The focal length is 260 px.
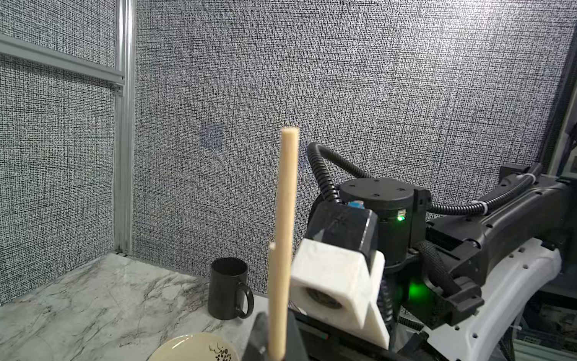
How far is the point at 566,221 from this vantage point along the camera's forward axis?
13.42 inches

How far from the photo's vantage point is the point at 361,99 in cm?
59.9

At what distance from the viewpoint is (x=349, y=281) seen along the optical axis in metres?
0.10

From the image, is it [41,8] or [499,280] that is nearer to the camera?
[499,280]

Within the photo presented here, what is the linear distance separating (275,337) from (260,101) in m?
0.62

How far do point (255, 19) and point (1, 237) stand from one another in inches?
27.15

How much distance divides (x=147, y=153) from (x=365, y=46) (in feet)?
2.05

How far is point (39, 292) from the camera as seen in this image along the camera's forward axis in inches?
18.76

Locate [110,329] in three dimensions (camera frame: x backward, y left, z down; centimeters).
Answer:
(-43.0, 31.6, 24.6)

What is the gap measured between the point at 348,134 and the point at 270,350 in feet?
1.92

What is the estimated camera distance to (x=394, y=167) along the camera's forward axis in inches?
23.97

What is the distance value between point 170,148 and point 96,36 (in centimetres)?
30.5

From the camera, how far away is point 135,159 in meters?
0.72

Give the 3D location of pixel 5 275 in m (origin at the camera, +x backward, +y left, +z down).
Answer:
(-0.469, 0.567, 0.177)

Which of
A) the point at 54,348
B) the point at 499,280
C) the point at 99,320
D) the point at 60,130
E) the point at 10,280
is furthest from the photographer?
the point at 60,130

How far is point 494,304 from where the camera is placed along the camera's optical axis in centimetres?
32.9

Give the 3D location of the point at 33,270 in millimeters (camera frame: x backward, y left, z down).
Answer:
(-517, 558, 184)

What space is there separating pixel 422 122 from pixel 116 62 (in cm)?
78.1

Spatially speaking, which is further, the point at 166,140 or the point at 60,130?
the point at 166,140

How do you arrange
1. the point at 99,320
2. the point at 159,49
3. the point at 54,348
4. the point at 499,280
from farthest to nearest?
the point at 159,49 → the point at 99,320 → the point at 54,348 → the point at 499,280

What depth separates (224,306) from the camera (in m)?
0.51

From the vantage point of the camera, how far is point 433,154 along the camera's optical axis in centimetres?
59.4

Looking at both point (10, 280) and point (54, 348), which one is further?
point (10, 280)
